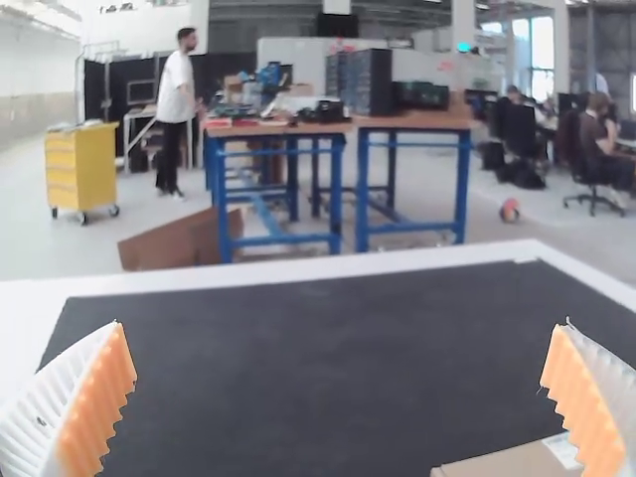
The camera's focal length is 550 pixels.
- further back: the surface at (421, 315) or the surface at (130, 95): The surface at (130, 95).
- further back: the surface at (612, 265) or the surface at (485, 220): The surface at (485, 220).
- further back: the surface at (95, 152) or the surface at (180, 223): The surface at (95, 152).
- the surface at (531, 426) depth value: 0.56 m.
